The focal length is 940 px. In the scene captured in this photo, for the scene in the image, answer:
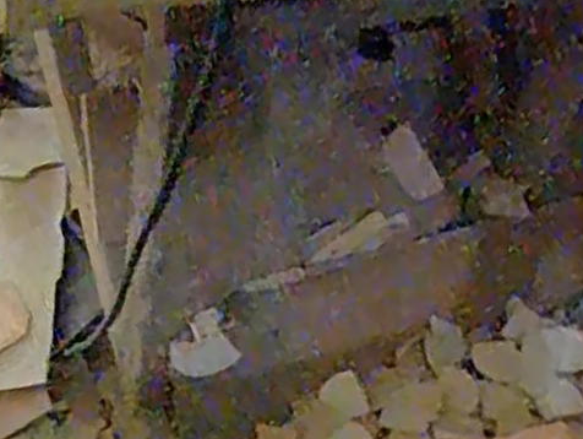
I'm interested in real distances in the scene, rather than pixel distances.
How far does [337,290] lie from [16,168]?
431mm

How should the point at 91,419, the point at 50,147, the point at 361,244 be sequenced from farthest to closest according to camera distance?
the point at 50,147
the point at 91,419
the point at 361,244

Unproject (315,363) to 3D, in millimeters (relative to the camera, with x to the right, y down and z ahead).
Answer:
(19, 120, 790)

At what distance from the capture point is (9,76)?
3.798 ft

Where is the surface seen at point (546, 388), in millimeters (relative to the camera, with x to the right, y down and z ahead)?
(218, 145, 839)

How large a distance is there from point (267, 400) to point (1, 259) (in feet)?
1.17

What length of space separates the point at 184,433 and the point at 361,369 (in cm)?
15.9

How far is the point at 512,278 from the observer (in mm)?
827

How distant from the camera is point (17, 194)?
3.296 feet

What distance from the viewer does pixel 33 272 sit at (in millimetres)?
947

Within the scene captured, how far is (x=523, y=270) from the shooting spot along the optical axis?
0.83 m

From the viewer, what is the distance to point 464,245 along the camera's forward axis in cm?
80.8

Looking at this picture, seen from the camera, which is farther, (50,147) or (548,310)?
(50,147)

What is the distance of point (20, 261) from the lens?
0.96 metres

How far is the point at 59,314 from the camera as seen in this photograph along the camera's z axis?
91.0 cm

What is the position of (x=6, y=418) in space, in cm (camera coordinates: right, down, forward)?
(-27.1, 19.0, 87.3)

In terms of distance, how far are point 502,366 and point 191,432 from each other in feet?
0.90

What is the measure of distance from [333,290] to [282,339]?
2.29 inches

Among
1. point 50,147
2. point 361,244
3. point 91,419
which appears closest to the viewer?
point 361,244

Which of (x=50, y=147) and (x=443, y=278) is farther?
(x=50, y=147)

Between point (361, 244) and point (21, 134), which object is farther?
point (21, 134)

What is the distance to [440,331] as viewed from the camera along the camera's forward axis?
0.82m

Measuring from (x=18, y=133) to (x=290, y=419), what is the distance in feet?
1.55
